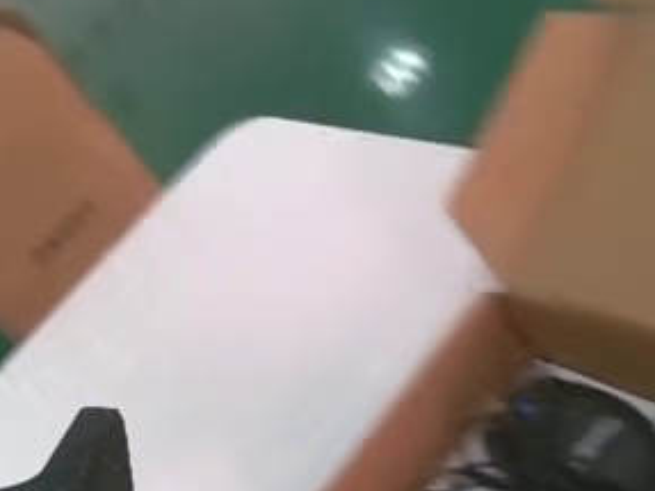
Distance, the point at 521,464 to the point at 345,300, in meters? They're about 0.225 meters apart.
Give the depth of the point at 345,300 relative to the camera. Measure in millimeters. The point at 345,300 sits about 687 millimeters away.
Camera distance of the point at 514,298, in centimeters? Around 51.5 centimeters.
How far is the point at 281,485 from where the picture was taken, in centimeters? Somewhere near 59.8 centimeters.
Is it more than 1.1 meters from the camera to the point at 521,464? no
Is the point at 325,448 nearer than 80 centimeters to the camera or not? yes
